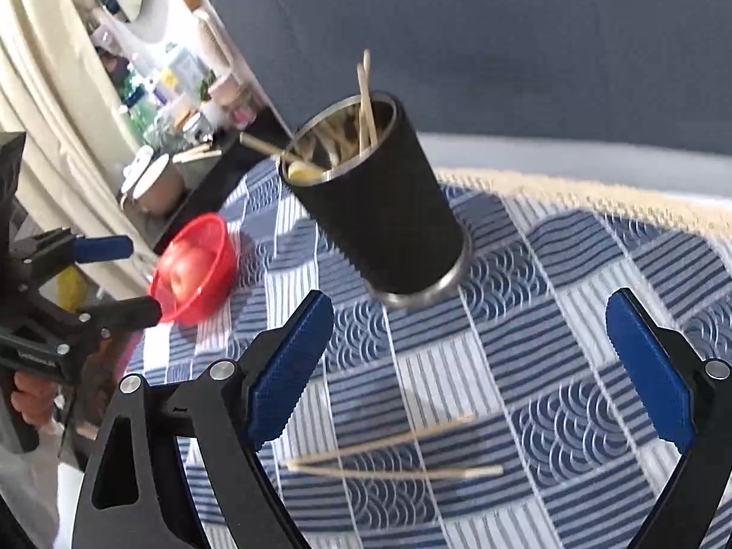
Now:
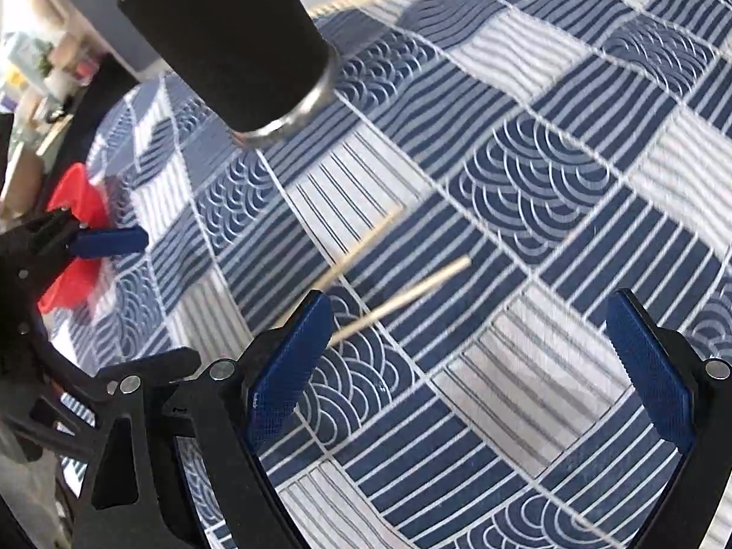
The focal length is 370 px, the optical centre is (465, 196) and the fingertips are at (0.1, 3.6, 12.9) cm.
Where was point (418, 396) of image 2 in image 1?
[432, 530]
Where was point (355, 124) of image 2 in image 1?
[465, 329]
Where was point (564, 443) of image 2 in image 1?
out of view
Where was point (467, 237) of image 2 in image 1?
[508, 455]
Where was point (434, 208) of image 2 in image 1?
[496, 424]
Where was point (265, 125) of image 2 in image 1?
[394, 292]
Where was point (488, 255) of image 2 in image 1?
[515, 471]
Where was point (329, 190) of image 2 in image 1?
[429, 374]
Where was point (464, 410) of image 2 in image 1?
out of view
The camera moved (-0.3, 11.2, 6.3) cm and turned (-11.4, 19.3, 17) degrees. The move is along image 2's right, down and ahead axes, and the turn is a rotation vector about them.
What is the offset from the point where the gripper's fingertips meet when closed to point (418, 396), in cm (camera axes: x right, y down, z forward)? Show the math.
Same point in image 1: (432, 530)
Lens distortion: too large to triangulate
Depth by eye ≈ 15.9 cm
Right of the camera ≈ -2.2 cm
Down from the camera ≈ 9.7 cm
Offset = (right, down, depth) - fingertips = (-2.2, 9.7, 15.9) - (0.1, 3.6, 12.9) = (-2.3, 6.1, 3.0) cm
Would closing now pinch that exact spot? no
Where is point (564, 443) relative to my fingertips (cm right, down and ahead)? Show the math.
Same point in image 1: out of view, so can't triangulate
Depth by eye ≈ 13.8 cm
Right of the camera ≈ 4.6 cm
Down from the camera ≈ 11.4 cm
Offset = (right, down, depth) - fingertips = (4.6, 11.4, 13.8) - (0.1, 3.6, 12.9) = (4.5, 7.8, 0.9) cm
Would closing now pinch that exact spot? no
